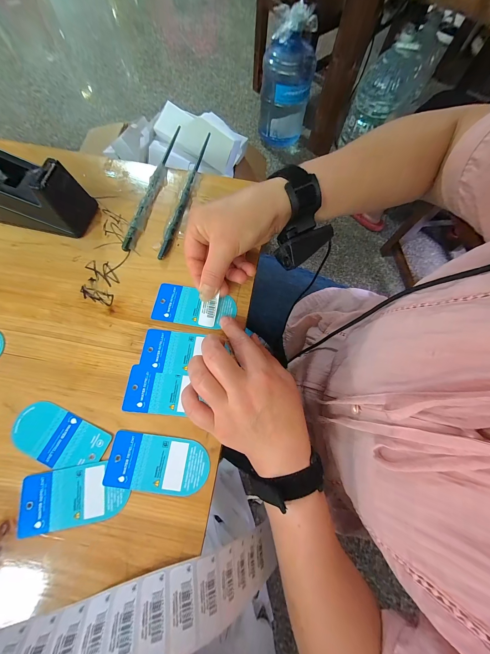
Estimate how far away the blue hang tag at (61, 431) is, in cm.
22.3
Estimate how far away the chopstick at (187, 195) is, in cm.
32.1
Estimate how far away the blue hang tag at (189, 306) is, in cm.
26.9
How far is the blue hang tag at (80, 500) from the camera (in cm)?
20.8
